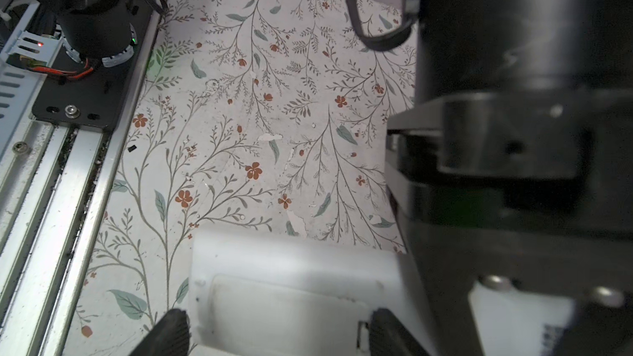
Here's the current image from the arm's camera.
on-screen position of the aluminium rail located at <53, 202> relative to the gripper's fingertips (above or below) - above
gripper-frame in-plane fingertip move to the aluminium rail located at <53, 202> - 194 mm to the left, 51 mm down
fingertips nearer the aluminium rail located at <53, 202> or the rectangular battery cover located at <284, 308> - the rectangular battery cover
